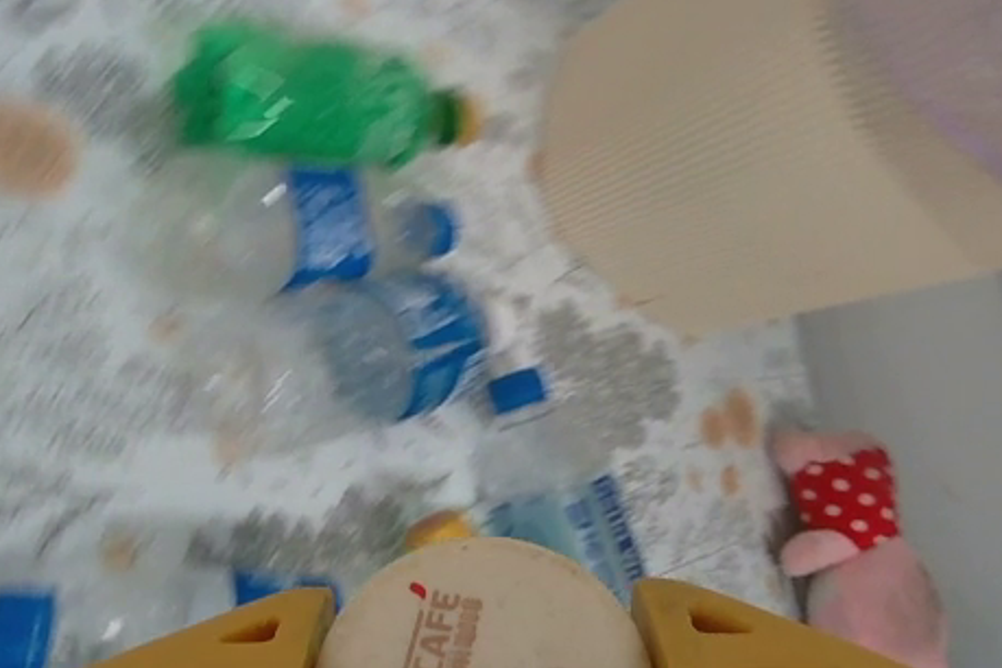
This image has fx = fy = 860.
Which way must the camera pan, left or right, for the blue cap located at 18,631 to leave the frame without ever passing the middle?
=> right
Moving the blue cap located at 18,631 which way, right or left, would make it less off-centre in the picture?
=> right
